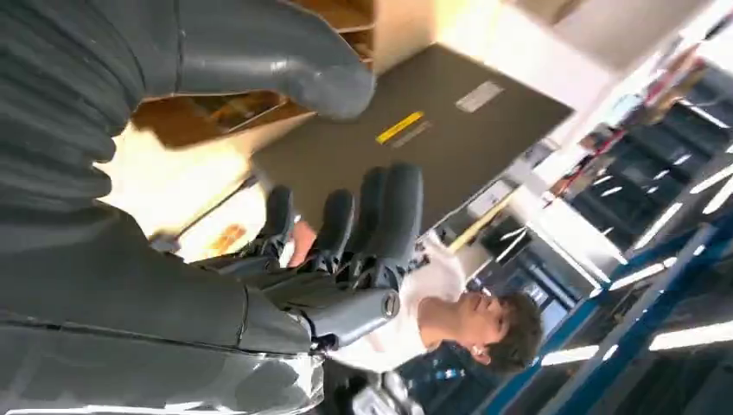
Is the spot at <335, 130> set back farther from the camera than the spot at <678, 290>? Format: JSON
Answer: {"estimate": false}
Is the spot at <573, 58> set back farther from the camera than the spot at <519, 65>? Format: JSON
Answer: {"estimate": false}
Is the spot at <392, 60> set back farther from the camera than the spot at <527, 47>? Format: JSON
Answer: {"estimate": false}
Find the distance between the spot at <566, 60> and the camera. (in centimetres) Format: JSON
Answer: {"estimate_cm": 62.3}
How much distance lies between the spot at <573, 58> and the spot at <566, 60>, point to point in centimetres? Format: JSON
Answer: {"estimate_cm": 1.3}
